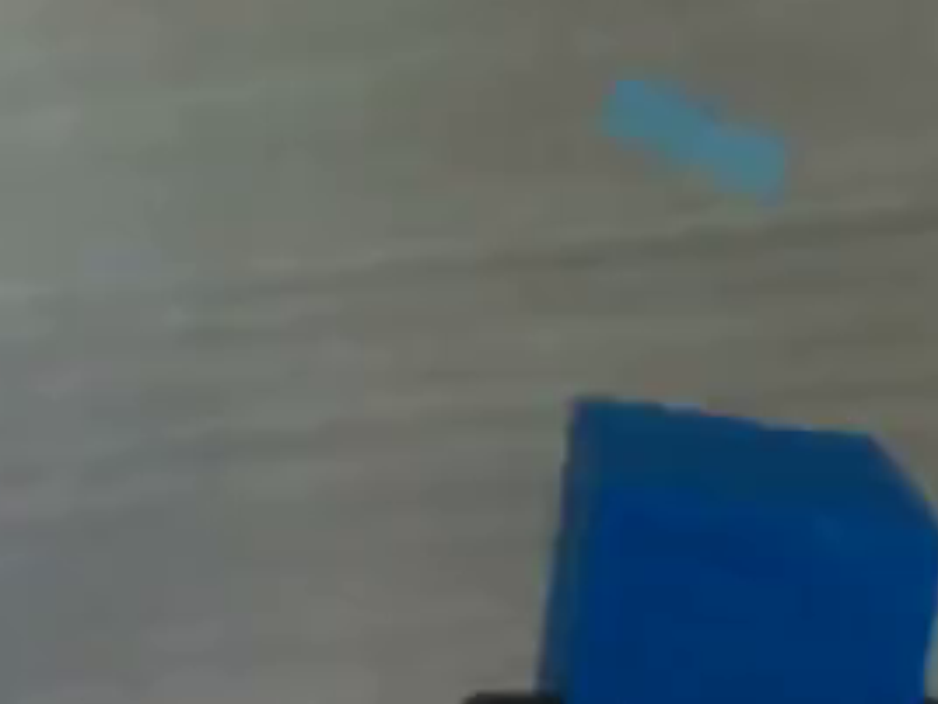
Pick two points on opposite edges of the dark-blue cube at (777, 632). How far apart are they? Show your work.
Actual size ≈ 2.7 cm
Edge pixels: (551, 603), (929, 653)
Size in pixels = √((929 - 551)² + (653 - 603)²) = 381 px
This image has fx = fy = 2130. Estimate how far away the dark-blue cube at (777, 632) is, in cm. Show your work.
Distance from the camera = focal length · actual size / size in pixels = 2130 · 2.7 / 381 = 15.1 cm
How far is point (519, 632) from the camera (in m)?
0.28
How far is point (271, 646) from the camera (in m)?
0.28
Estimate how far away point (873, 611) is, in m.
0.15
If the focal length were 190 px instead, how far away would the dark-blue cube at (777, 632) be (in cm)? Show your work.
Distance from the camera = focal length · actual size / size in pixels = 190 · 2.7 / 381 = 1.3 cm
